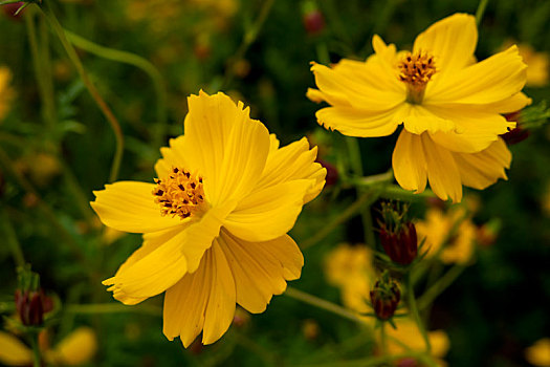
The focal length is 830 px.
[request] So how far away from us is the spot at pixel x=503, y=157 in this picture?
[reply] roughly 18.3cm
[request] So how far away from us is the yellow disc floret seen at x=179, y=193 in this picture?
[reply] roughly 17.6cm
[request] What is the distance between the camera and the yellow petal seen at x=168, y=258?
[reply] roughly 17.3cm
[request] does the spot at pixel x=219, y=129 exceed 10cm in distance from the camera
True or false?
[reply] true
[request] How far is the spot at pixel x=225, y=110 from me, looking through this camera?
[reply] roughly 17.8cm
[request] Say the depth of the spot at pixel x=265, y=234.
[reply] roughly 16.1cm
